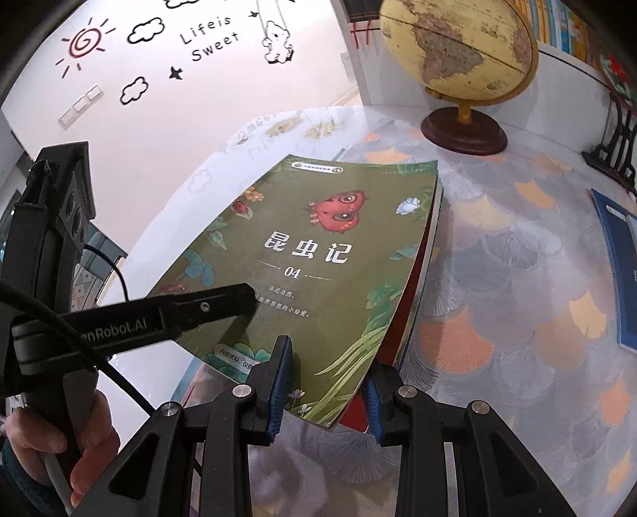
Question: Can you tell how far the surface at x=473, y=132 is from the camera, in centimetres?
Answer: 24.3 cm or so.

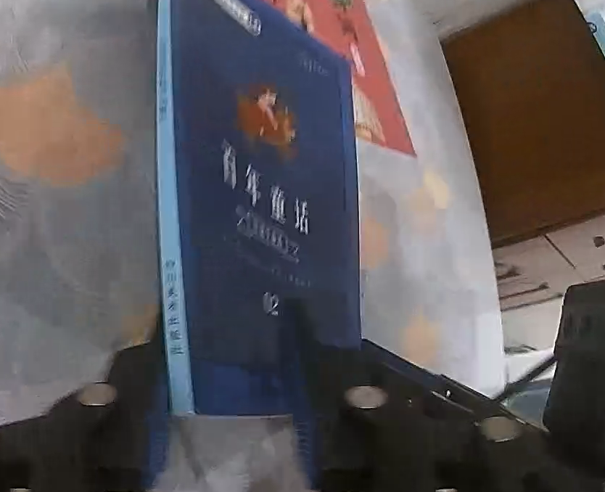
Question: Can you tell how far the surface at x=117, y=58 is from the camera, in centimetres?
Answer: 15.7 cm or so.

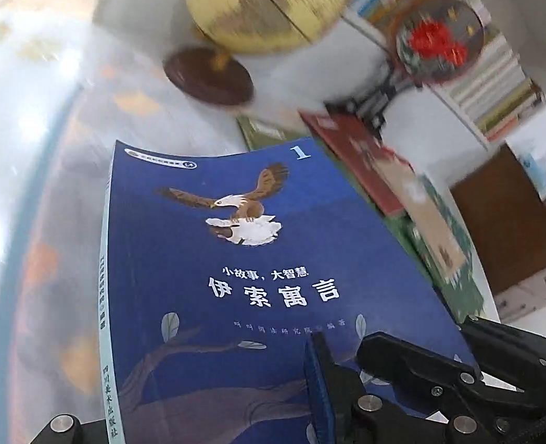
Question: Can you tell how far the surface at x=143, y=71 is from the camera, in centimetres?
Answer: 35.3 cm or so.

